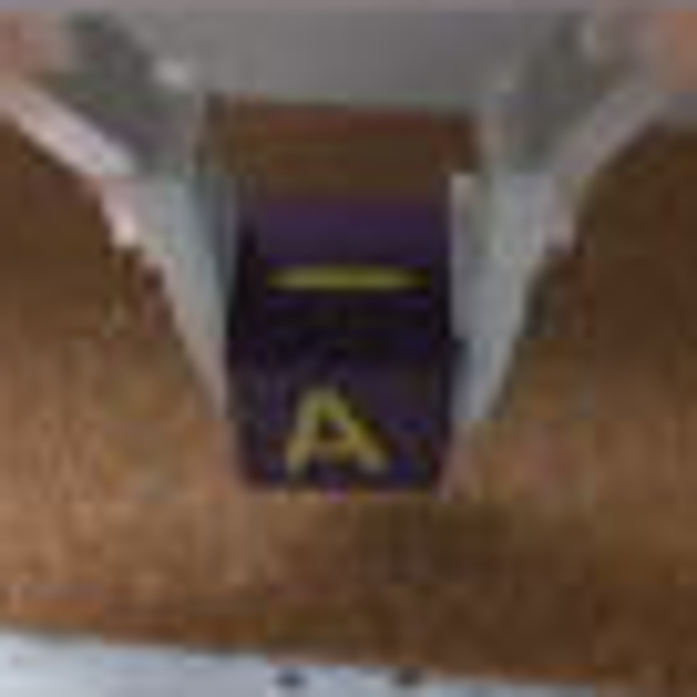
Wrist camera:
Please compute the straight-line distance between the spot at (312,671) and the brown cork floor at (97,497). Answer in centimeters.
Roughly 6.3 cm in a straight line.
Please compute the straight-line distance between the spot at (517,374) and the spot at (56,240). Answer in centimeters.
Roughly 14.8 cm in a straight line.
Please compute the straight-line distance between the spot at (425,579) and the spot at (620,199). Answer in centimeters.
Roughly 19.6 cm in a straight line.
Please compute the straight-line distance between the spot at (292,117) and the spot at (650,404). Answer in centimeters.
Roughly 20.7 cm in a straight line.
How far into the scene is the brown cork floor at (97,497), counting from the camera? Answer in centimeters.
About 23.0 cm.
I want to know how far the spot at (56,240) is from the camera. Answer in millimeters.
I'd estimate 330 mm.
